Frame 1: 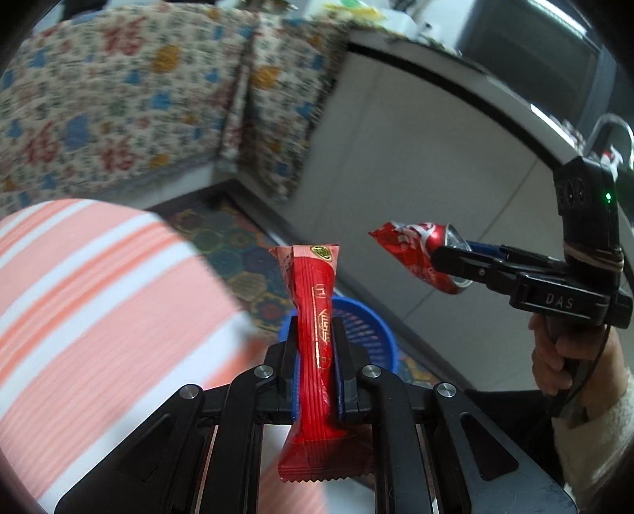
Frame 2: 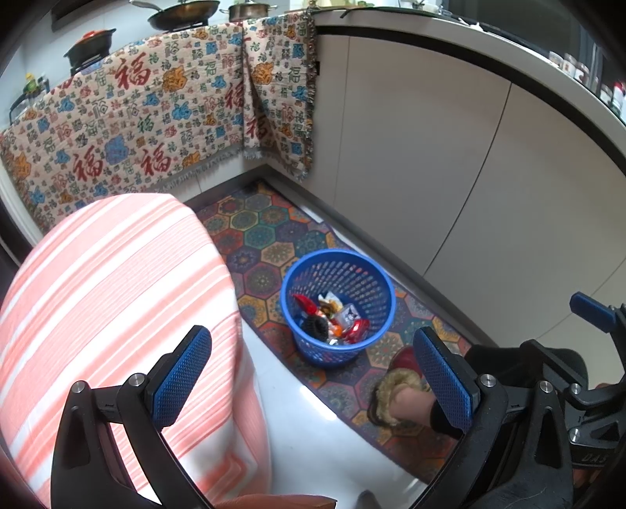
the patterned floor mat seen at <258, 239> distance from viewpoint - 0.946 m.
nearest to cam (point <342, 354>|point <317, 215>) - Point <342, 354>.
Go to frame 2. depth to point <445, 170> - 0.485 m.
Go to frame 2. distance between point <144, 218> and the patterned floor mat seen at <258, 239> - 0.597 m.
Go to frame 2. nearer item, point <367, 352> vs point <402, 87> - Point <402, 87>.
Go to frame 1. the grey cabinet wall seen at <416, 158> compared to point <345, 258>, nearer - The grey cabinet wall seen at <416, 158>.
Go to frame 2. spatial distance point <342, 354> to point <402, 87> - 0.631 m.
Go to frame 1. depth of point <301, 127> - 0.627 m.
